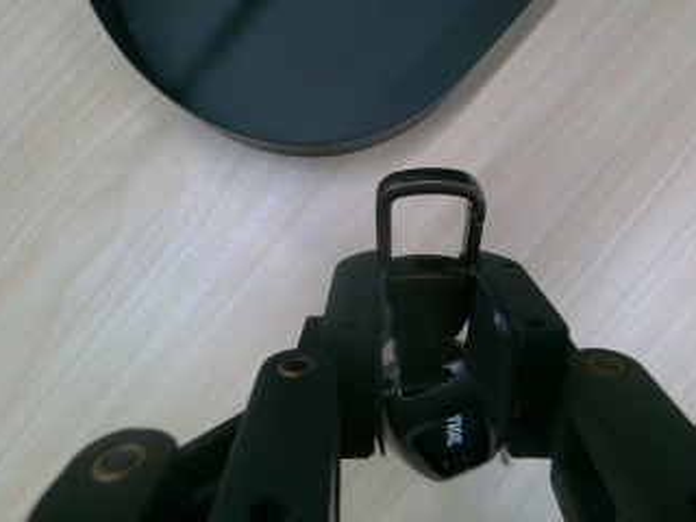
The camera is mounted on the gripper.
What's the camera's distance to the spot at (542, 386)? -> 0.074m.
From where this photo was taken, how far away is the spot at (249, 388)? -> 0.198m.
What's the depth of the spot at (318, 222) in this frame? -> 0.194m.
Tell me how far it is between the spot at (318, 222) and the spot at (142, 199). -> 0.070m.
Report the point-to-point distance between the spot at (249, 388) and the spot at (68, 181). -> 0.109m.
